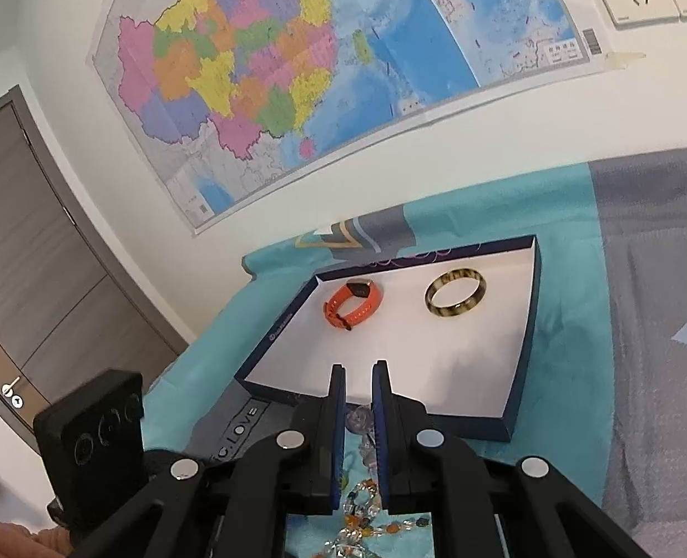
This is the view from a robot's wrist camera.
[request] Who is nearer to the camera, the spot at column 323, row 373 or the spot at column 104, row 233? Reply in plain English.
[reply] Of the spot at column 323, row 373 and the spot at column 104, row 233, the one in front from the camera's view is the spot at column 323, row 373.
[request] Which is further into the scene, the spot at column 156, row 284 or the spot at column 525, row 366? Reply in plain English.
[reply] Of the spot at column 156, row 284 and the spot at column 525, row 366, the one with the larger depth is the spot at column 156, row 284.
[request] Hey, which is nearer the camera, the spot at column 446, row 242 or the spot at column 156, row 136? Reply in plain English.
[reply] The spot at column 446, row 242 and the spot at column 156, row 136 differ in depth, and the closer of them is the spot at column 446, row 242.
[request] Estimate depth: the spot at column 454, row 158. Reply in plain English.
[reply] The spot at column 454, row 158 appears at a camera distance of 0.39 m.
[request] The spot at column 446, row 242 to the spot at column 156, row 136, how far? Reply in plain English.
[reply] The vector from the spot at column 446, row 242 to the spot at column 156, row 136 has a length of 0.70 m.
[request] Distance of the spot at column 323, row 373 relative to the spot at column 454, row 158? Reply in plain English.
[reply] Measured point to point, the spot at column 454, row 158 and the spot at column 323, row 373 are 0.30 m apart.
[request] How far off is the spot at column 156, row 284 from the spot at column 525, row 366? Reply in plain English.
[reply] A straight line from the spot at column 525, row 366 to the spot at column 156, row 284 would be 1.54 m long.
